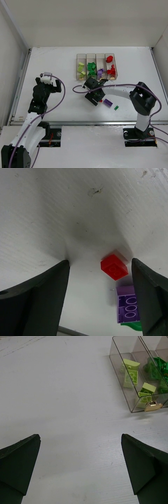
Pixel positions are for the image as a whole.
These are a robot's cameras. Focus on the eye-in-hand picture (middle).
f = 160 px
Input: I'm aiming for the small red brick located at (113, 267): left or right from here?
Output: right
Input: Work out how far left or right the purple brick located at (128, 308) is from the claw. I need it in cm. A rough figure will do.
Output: 3 right
